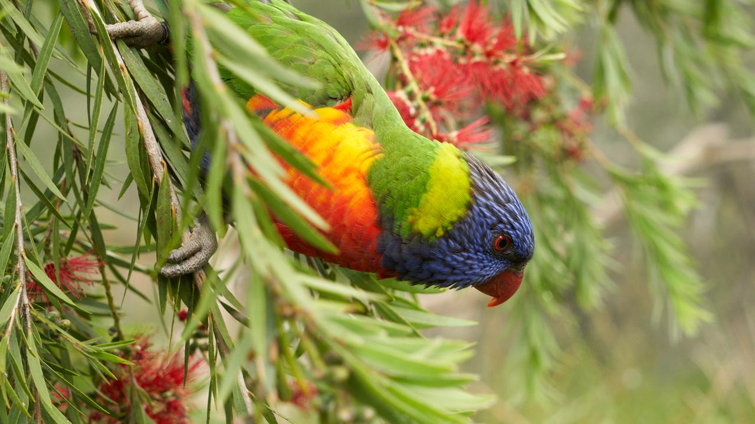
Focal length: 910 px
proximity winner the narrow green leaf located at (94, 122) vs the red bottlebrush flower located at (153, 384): the narrow green leaf
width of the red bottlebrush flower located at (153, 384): 0.048 m
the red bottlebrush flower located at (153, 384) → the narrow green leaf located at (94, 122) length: 0.108 m
